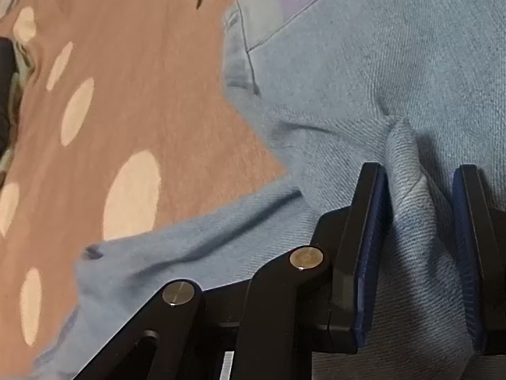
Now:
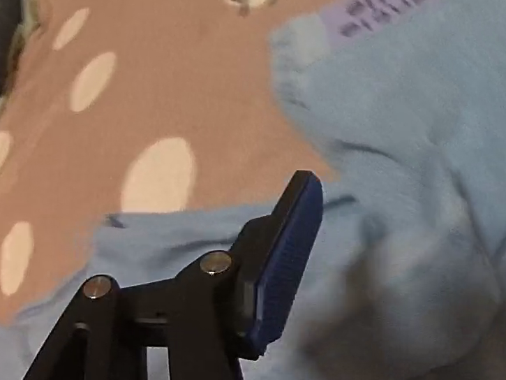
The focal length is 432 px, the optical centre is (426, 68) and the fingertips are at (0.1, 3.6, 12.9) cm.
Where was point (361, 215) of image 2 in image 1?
[310, 213]
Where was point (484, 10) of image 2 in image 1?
out of view
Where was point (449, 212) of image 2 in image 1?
[405, 193]
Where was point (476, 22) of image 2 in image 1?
out of view
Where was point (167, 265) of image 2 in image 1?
[138, 294]
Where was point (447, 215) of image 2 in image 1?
[402, 198]
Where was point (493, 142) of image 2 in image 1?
[463, 89]
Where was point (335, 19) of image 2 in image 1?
out of view
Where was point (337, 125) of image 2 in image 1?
[284, 105]
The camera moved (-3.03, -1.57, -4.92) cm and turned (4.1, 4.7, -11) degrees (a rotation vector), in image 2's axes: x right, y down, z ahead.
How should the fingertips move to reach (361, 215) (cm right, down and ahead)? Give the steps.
In image 1: (310, 213)
Lens distortion: noticeable, but triangulation still works here
With the camera's turn undone = (310, 213) rotated by (-4.1, -4.7, 11) degrees = (237, 223)
Disparity in x = 237 - 361 = -124 px
Pixels from centre = 237 - 426 = -189 px
Depth = (focal length * move right - pixels from centre * move ahead) / disparity = (432 * (-3.03) - (-189) * (-4.92)) / (-124) = (-1308.96 - 929.88) / (-124) = -2238.84 / (-124) = 18.1 cm
Right of the camera ~ -2.8 cm
Down from the camera ~ 6.5 cm
From the fingertips = (right, down, depth) - fingertips = (-2.8, 6.5, 18.1) - (0.1, 3.6, 12.9) = (-2.9, 2.9, 5.2) cm
Between the fingers? no
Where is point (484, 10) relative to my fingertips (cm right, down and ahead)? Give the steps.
In image 1: out of view, so can't triangulate
Depth ~ 24.8 cm
Right of the camera = (x - centre x) * depth / focal length = (484 - 426) * 24.8 / 432 = 3.3 cm
Down from the camera = (y - centre y) * depth / focal length = (10 - 68) * 24.8 / 432 = -3.3 cm
From the fingertips = (right, down, depth) - fingertips = (3.3, -3.3, 24.8) - (0.1, 3.6, 12.9) = (3.2, -6.9, 11.9) cm
Between the fingers? no
